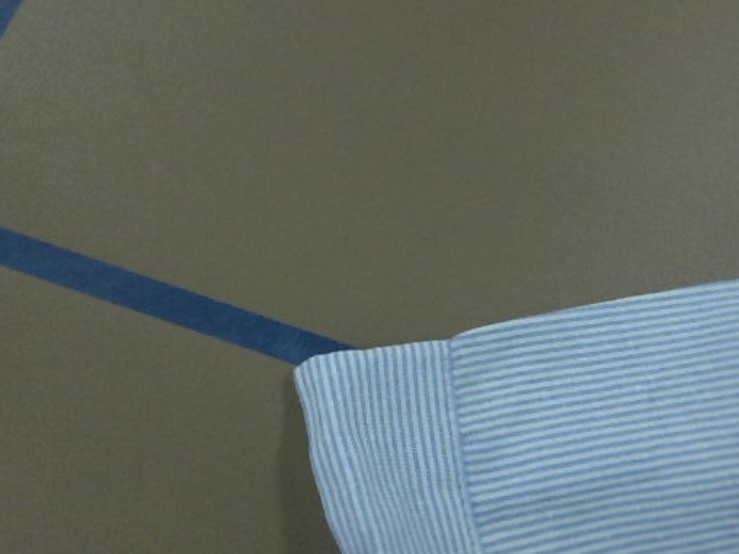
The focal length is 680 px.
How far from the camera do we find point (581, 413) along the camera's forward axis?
175 millimetres

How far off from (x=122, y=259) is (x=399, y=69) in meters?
0.099

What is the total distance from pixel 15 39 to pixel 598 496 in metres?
0.205

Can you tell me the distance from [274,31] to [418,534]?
0.492 feet

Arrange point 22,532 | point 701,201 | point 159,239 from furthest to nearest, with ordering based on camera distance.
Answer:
1. point 701,201
2. point 159,239
3. point 22,532

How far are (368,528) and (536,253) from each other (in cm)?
8.8

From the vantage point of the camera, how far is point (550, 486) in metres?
0.169

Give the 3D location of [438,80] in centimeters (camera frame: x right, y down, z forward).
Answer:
(2.1, -6.0, 20.7)

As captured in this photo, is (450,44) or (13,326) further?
(450,44)

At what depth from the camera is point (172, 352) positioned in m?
0.175

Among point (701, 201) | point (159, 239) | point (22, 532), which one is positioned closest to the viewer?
point (22, 532)

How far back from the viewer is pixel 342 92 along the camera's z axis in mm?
203

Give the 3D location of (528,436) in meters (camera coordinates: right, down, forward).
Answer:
(0.040, 0.041, 0.172)

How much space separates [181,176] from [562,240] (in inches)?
4.32

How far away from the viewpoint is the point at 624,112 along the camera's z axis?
0.691 feet

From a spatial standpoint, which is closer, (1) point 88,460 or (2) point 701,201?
(1) point 88,460

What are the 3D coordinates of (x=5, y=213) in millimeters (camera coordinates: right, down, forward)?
(-98, -17, 182)

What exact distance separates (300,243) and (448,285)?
0.043m

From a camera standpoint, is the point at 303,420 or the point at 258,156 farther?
the point at 258,156

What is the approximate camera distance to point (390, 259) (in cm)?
18.8

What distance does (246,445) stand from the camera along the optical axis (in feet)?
0.556

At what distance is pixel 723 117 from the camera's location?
0.214 m

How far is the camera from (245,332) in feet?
0.584
